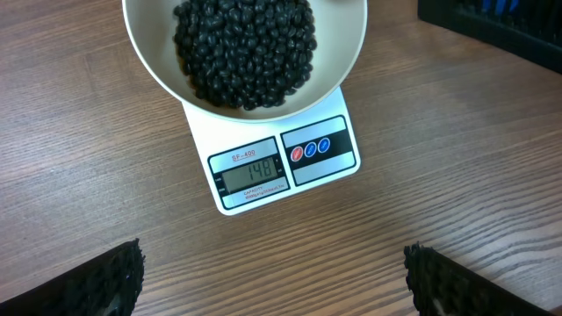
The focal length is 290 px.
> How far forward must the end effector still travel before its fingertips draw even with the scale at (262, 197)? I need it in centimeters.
~16.6 centimeters
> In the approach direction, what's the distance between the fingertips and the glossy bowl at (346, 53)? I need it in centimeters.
~15.9 centimeters
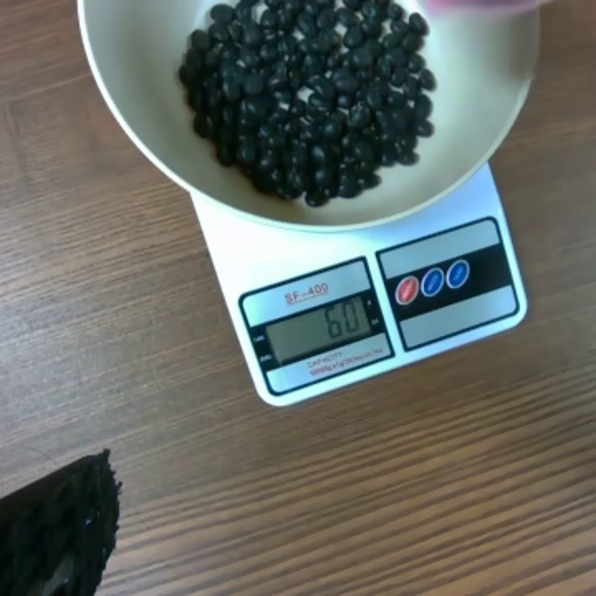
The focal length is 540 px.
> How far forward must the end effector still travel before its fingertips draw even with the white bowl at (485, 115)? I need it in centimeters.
~16.4 centimeters
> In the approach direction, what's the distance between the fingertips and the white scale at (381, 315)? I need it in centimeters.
~17.9 centimeters
